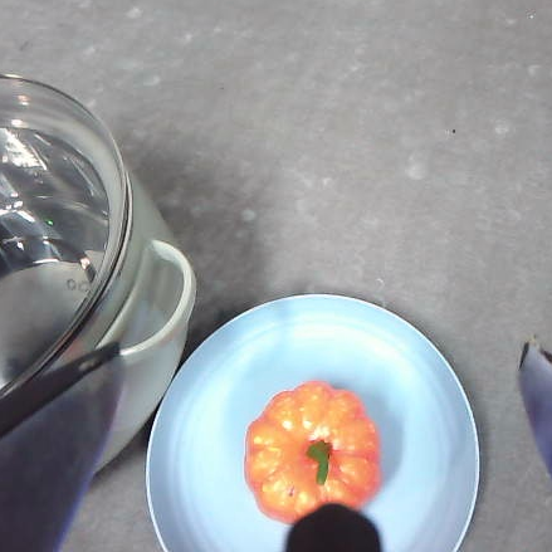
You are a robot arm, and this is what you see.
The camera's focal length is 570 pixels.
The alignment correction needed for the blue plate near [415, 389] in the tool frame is 0.060 meters to the right and 0.148 meters down.
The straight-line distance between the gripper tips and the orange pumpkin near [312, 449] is 0.188 meters.
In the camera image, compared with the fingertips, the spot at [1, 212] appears higher.
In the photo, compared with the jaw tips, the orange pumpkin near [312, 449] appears lower.
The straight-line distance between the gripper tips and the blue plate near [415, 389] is 0.254 meters.
